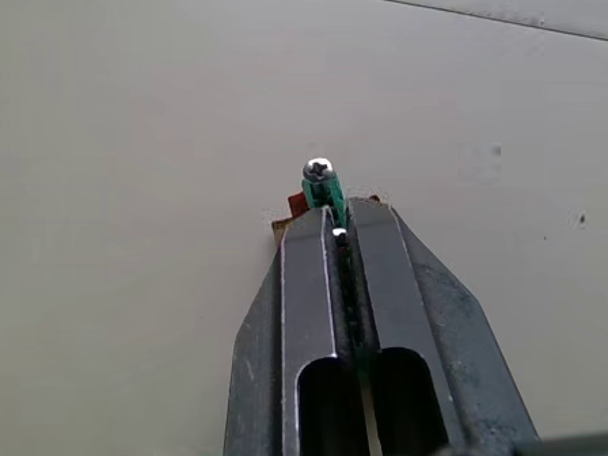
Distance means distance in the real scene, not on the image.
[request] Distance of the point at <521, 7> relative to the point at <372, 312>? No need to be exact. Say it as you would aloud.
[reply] thirteen centimetres
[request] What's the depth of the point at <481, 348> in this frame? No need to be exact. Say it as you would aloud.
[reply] six centimetres
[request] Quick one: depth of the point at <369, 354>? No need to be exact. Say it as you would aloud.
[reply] seven centimetres
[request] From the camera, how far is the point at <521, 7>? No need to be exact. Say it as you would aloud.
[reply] fifteen centimetres
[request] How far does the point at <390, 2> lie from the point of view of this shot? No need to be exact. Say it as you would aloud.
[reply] seventeen centimetres
